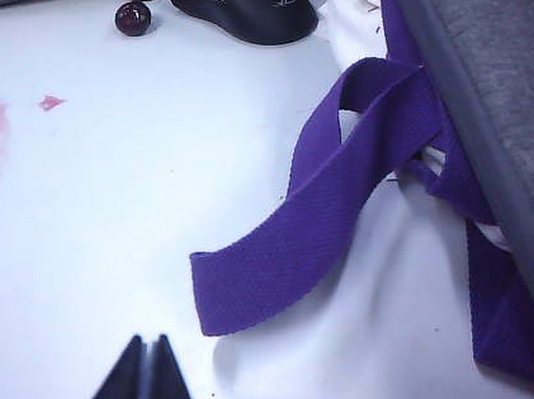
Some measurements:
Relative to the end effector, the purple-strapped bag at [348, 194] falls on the right.
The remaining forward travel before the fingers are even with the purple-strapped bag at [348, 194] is 0.108 m.
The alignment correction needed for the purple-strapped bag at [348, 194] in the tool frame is 0.061 m right and 0.056 m down.
